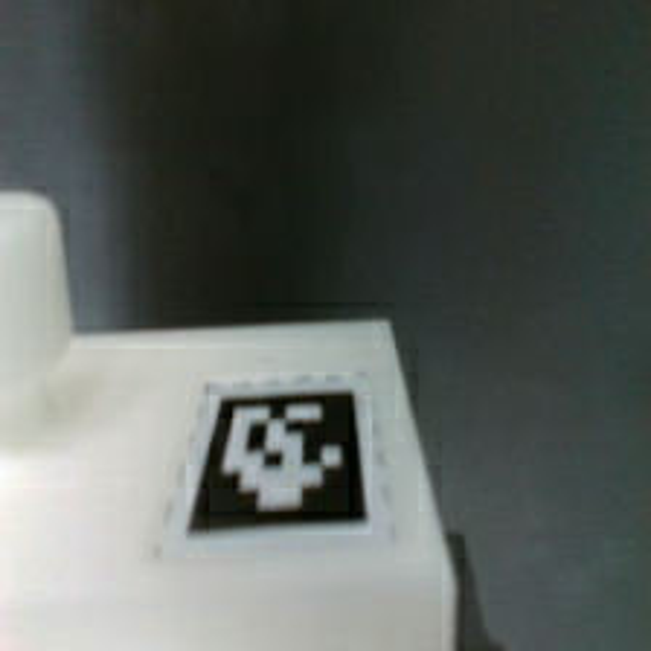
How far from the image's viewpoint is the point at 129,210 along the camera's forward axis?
0.14 meters

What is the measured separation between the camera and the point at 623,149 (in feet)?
0.45

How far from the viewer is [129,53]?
127mm

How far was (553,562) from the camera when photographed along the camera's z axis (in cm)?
16.4

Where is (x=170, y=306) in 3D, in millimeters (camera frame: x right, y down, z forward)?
(-49, -2, 141)

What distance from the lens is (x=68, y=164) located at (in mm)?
132

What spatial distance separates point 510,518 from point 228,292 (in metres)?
0.10

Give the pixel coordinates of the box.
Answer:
(283, 460)

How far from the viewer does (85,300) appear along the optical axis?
0.14 metres

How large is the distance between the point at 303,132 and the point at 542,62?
6.9cm

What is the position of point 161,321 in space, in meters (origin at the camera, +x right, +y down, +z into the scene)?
(-0.052, 0.000, 0.142)

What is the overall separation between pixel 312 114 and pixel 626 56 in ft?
0.30

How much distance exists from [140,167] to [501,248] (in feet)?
0.35

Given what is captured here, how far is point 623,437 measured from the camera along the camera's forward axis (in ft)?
0.51

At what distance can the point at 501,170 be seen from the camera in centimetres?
13.7
